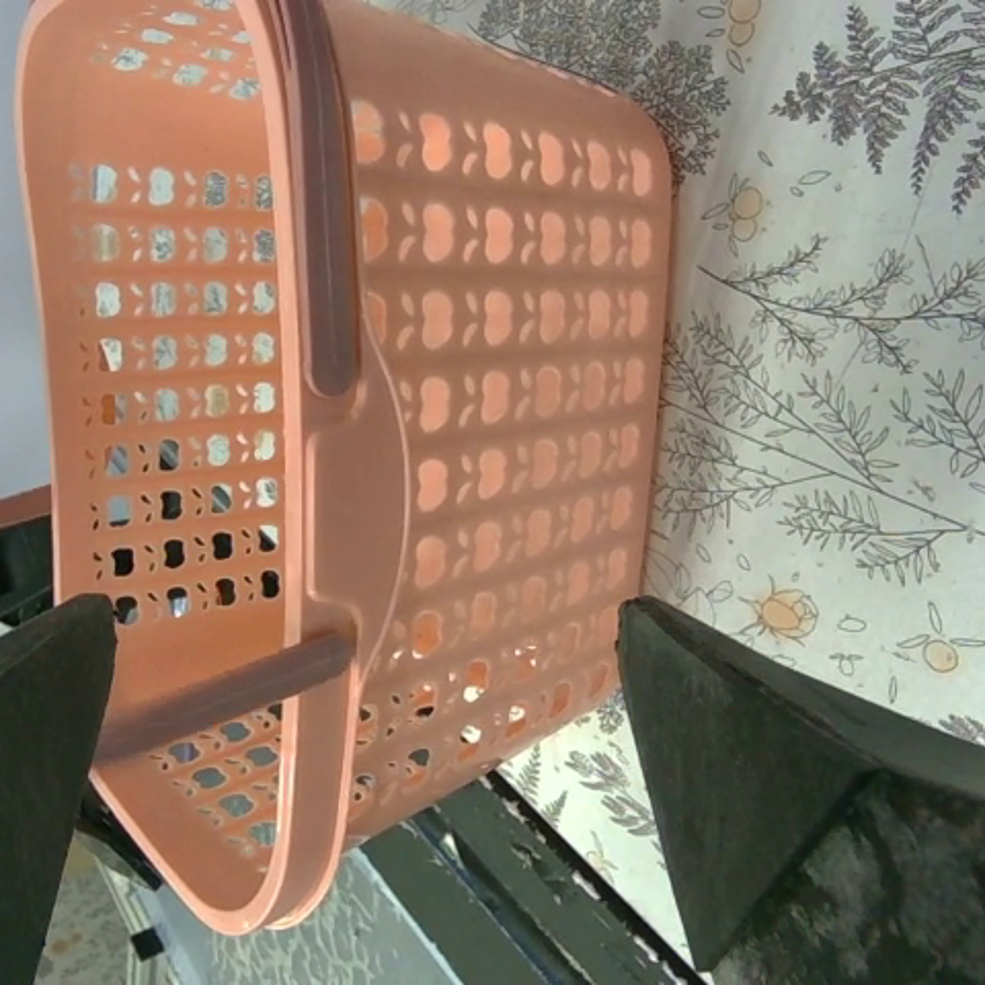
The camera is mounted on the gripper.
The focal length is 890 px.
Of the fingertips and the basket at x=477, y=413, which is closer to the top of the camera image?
the basket at x=477, y=413

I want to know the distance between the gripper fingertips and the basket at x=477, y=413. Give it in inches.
4.2 in

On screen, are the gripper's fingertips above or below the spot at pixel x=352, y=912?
above

